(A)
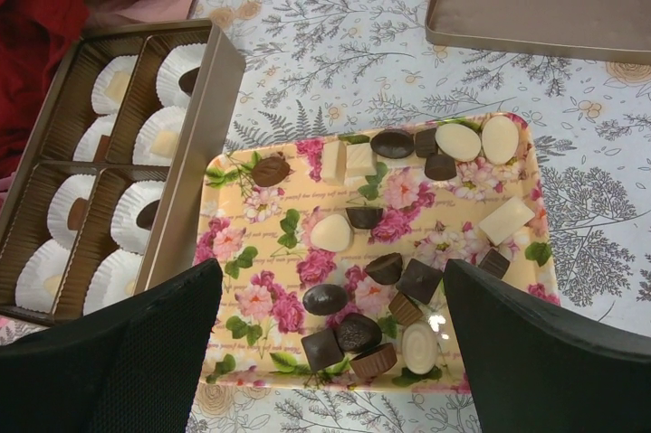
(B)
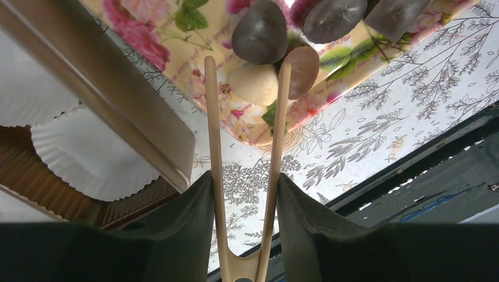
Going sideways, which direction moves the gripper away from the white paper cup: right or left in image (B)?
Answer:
right
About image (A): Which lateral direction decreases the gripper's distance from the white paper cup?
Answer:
left
